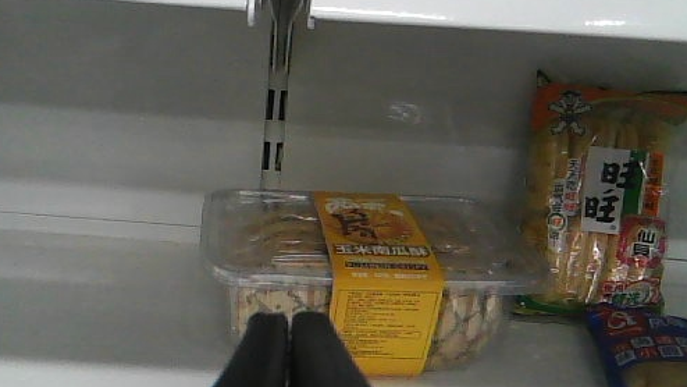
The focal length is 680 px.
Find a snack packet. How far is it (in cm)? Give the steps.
Position in the image: (600, 142)
Edge pixels: (594, 302), (614, 91)
Size in pixels = √((614 - 594)² + (302 - 91)²) = 212 px
True size ≈ 17.7 cm
Depth = focal length · true size / size in pixels = 680 · 17.7 / 212 = 56.8 cm
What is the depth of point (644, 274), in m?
0.573
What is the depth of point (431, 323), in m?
0.460
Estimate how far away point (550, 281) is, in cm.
46.4
